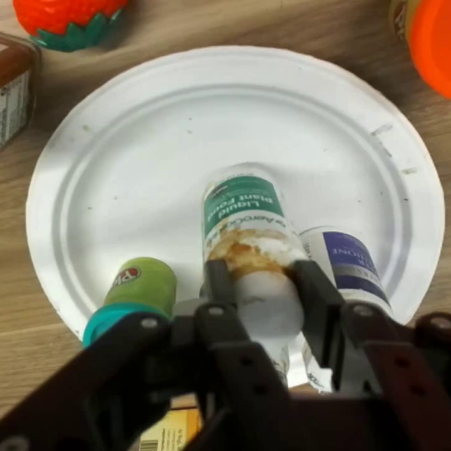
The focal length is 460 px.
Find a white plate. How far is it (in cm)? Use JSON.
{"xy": [153, 150], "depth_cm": 23.7}
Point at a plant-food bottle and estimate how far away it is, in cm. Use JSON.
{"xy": [247, 228], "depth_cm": 17.6}
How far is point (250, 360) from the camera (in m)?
0.10
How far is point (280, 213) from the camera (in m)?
0.19
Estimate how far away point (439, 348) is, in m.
0.12
